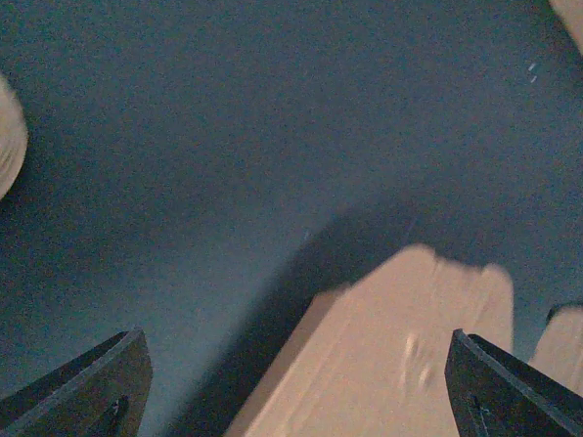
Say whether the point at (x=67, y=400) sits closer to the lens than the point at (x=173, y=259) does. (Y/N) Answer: Y
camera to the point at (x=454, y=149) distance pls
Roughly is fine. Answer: Depth: 33 cm.
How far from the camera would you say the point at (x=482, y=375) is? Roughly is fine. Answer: Close to 8 cm.
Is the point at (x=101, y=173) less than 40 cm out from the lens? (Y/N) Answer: Y
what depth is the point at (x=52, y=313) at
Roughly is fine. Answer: Looks like 21 cm.
